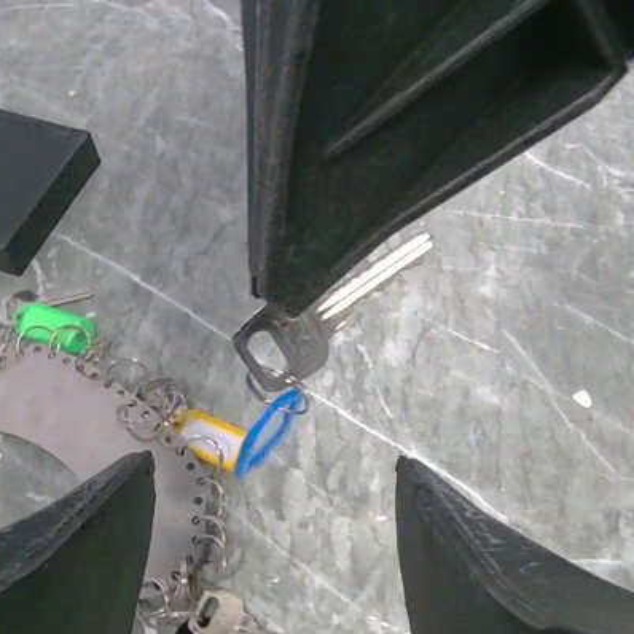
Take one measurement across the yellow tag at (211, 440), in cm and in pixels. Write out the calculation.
Actual span: about 3.4 cm
Endpoints: (179, 426), (238, 452)
Span in the image = sqrt((238 - 179)^2 + (452 - 426)^2) = 64 px
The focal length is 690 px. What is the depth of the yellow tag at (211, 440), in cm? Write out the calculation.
Depth = focal length * actual span / span in the image = 690 * 3.4 / 64 = 36.7 cm
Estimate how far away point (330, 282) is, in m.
0.145
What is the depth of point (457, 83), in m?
0.127
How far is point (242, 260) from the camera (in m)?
0.408
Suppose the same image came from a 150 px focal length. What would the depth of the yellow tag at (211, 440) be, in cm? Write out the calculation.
Depth = focal length * actual span / span in the image = 150 * 3.4 / 64 = 8.0 cm
